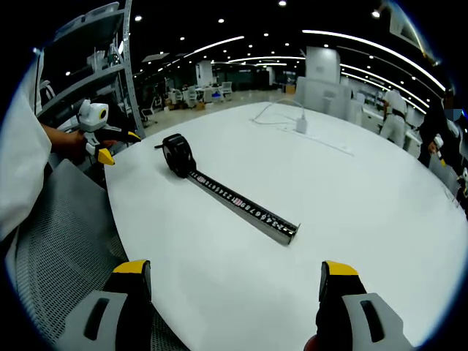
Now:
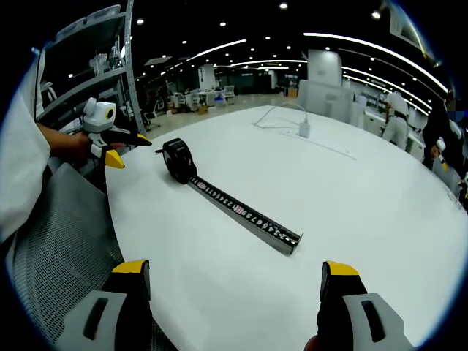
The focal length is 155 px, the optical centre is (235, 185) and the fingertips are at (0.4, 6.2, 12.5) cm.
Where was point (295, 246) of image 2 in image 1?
[293, 236]
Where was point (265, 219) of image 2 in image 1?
[264, 210]
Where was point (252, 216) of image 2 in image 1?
[251, 208]
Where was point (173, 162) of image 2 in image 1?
[173, 157]
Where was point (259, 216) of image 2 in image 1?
[257, 207]
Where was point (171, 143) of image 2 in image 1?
[171, 139]
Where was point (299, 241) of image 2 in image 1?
[296, 232]
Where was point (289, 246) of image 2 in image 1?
[287, 236]
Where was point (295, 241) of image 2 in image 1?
[292, 232]
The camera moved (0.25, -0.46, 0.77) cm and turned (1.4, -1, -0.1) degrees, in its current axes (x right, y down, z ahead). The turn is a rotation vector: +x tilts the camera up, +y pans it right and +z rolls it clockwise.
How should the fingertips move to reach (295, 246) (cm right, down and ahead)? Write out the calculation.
Match in image 1: (293, 236)
Lens distortion: too large to triangulate
Depth ≈ 17.7 cm
Right of the camera ≈ 7.6 cm
Down from the camera ≈ 7.7 cm
Offset = (right, down, depth) − fingertips = (7.6, 7.7, 17.7) − (0.4, 6.2, 12.5) = (7.2, 1.5, 5.2) cm
Between the fingers? no
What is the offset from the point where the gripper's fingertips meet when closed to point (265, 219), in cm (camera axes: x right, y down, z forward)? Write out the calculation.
Match in image 1: (264, 210)
Lens distortion: small
Without the rotation = (264, 210) rotated by (-1.4, 1, 0.1) degrees = (267, 214)
Shift in y = 214 − 219 = -5 px, too small to triangulate
Depth ≈ 21.3 cm
Right of the camera = (x − centre x) × depth / focal length = (265 − 235) × 21.3 / 155 = 4.1 cm
Down from the camera = (y − centre y) × depth / focal length = (219 − 185) × 21.3 / 155 = 4.7 cm
Offset = (right, down, depth) − fingertips = (4.1, 4.7, 21.3) − (0.4, 6.2, 12.5) = (3.7, -1.5, 8.8) cm
Between the fingers? no
